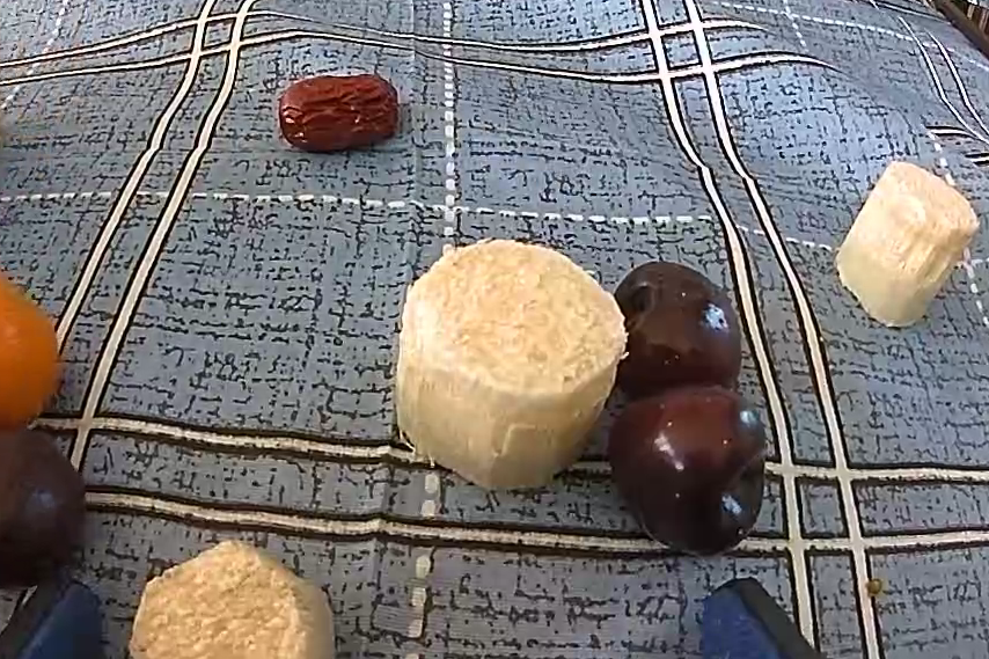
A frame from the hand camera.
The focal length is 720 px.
In this image, would the small white cylinder at (234, 653) be right or left of the larger white cylinder at (506, 361)?
1. left
2. right
1.
Which direction, right or left, gets the red date over to the larger white cylinder at (506, 361)?
1. left
2. right
2.
So to get the larger white cylinder at (506, 361) to the red date, are we moving it closer to the camera or farther from the camera?
1. closer
2. farther
2.
which direction in depth does the small white cylinder at (234, 653) travel to get to the red date: farther from the camera or closer to it?
1. closer
2. farther
2.
Direction in the image for moving the small white cylinder at (234, 653) to the larger white cylinder at (506, 361)? Select up or down.
1. down
2. up
2.
